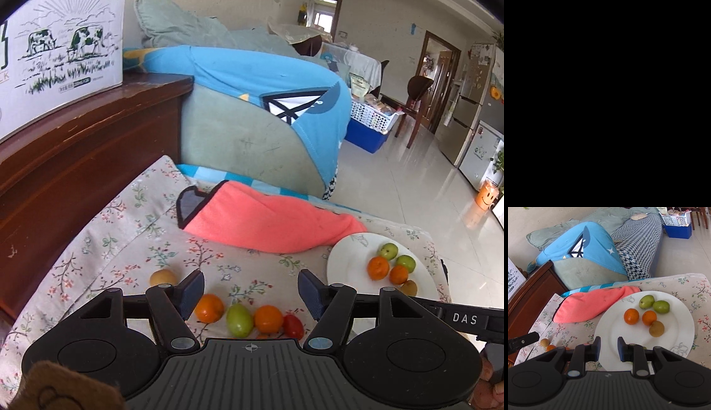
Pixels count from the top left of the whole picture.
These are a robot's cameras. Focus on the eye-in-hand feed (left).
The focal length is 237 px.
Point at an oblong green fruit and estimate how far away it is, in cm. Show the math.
Location: (239, 319)
Edge pixels: (225, 322), (253, 318)
Size in pixels = sqrt((253 - 225)^2 + (322 - 318)^2) = 28 px
Real size ≈ 2.7 cm
Depth = focal length * real size / size in pixels = 237 * 2.7 / 28 = 22.9 cm
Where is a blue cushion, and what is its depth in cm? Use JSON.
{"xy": [252, 76], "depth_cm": 34.8}
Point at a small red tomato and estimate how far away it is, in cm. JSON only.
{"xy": [294, 326], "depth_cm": 22.2}
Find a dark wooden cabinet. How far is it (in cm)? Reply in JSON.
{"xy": [79, 142], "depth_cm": 21.2}
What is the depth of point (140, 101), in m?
0.276
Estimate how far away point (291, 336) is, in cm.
21.7
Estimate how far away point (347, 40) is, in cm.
319.0
